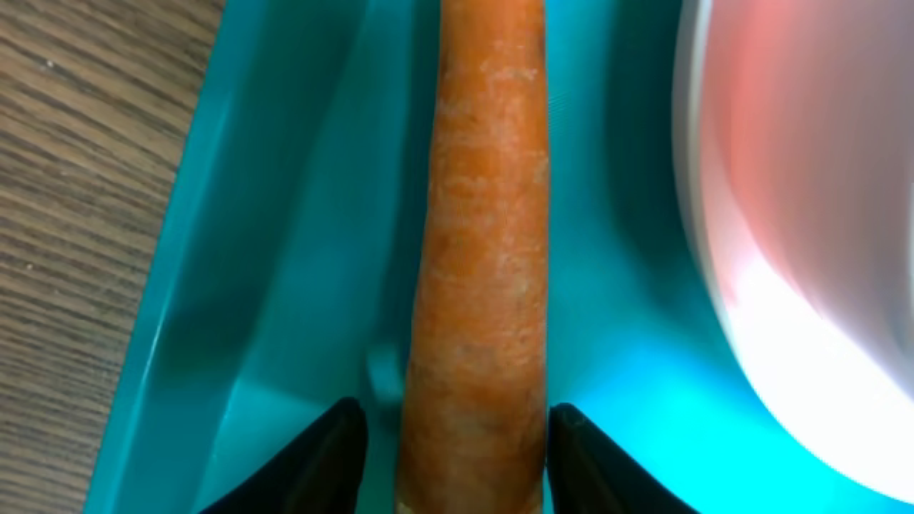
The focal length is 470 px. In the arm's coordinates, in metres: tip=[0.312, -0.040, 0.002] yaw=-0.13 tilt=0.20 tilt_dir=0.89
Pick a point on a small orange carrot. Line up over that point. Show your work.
Small orange carrot: at (474, 400)
Spot straight below the gripper: (453, 422)
Gap right in the picture: about 0.002 m
Gap up in the picture: about 0.014 m
Picture right, in the arm's axes = (cos(yaw), sin(yaw)) = (cos(-0.13), sin(-0.13)) = (0.992, -0.130)
Picture up, in the arm's axes = (-sin(yaw), cos(yaw)) = (0.130, 0.992)
Move = gap right * picture right + gap up * picture up = 0.002 * (0.992, -0.130) + 0.014 * (0.130, 0.992) = (0.004, 0.014) m
New position = tip + move = (0.312, -0.040) + (0.004, 0.014) = (0.316, -0.026) m
Distance to move = sqrt(0.004^2 + 0.014^2) = 0.015 m
Lined up to begin with (within 0.02 m)? 0.015 < 0.02, so yes
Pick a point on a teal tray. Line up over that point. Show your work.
Teal tray: at (280, 286)
Spot straight below the gripper: (453, 422)
Gap right in the picture: about -0.034 m
Gap up in the picture: about 0.027 m
Picture right, in the arm's axes = (cos(yaw), sin(yaw)) = (cos(-0.13), sin(-0.13)) = (0.992, -0.130)
Picture up, in the arm's axes = (-sin(yaw), cos(yaw)) = (0.130, 0.992)
Move = gap right * picture right + gap up * picture up = -0.034 * (0.992, -0.130) + 0.027 * (0.130, 0.992) = (-0.030, 0.031) m
New position = tip + move = (0.312, -0.040) + (-0.030, 0.031) = (0.282, -0.009) m
Distance to move = sqrt((-0.030)^2 + 0.031^2) = 0.043 m
Lined up to begin with (within 0.02 m)? 0.043 >= 0.02, so no
